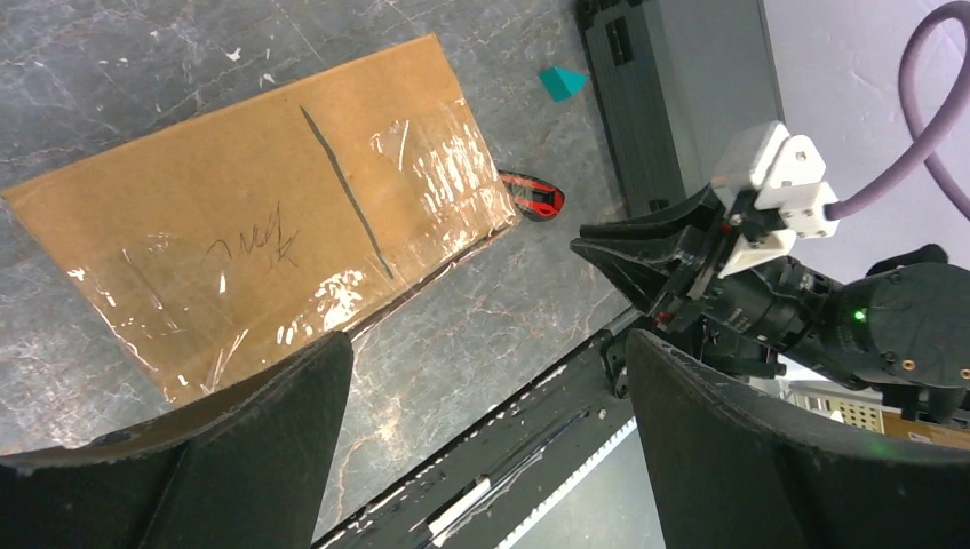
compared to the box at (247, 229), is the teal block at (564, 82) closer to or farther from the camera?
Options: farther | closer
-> farther
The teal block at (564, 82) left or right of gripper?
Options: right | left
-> right
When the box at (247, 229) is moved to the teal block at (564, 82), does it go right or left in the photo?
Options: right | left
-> right
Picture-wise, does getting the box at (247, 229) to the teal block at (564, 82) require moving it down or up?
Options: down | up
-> up
